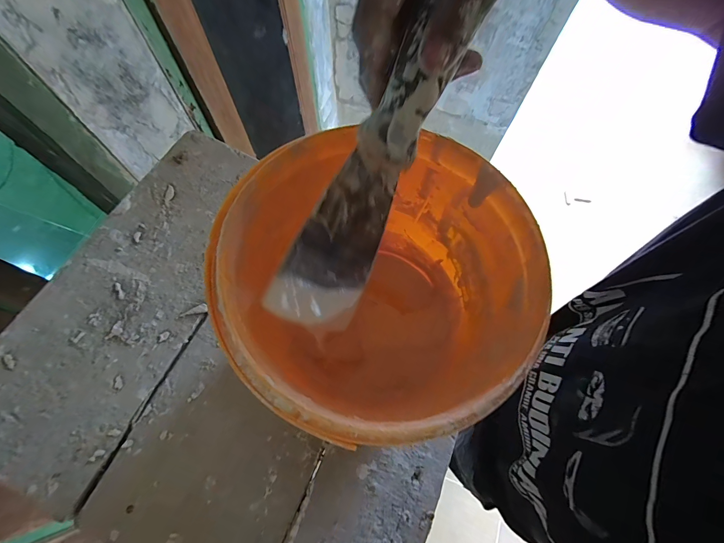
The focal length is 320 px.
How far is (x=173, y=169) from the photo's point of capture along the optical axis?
0.349m

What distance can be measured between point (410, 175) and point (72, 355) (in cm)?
32.3

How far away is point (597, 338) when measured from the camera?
291 millimetres

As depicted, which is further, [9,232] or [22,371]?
[9,232]

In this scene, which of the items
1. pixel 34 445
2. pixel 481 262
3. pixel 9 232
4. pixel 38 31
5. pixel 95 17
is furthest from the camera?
pixel 9 232

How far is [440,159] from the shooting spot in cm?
19.3

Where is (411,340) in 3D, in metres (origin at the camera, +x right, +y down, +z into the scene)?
(0.045, 0.062, 0.287)

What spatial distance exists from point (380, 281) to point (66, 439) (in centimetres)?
29.4

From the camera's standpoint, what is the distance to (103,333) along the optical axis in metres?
0.285

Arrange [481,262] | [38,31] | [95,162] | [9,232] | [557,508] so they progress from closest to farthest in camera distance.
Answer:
[481,262], [557,508], [38,31], [95,162], [9,232]

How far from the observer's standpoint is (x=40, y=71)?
1.158 ft

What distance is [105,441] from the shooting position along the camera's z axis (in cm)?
25.7

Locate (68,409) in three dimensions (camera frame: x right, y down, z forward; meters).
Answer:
(-0.243, 0.114, 0.263)

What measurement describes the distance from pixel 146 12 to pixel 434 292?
21.32 inches

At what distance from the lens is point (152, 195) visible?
335mm

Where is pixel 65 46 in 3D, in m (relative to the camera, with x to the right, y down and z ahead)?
(-0.341, -0.259, 0.365)

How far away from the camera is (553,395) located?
1.036 feet

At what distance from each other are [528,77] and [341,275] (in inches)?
41.38

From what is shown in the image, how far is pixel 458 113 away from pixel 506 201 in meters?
1.045

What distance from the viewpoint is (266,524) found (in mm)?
245

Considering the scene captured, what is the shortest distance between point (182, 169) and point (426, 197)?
28.0cm

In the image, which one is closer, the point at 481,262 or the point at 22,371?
the point at 481,262

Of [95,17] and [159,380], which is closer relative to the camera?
[159,380]
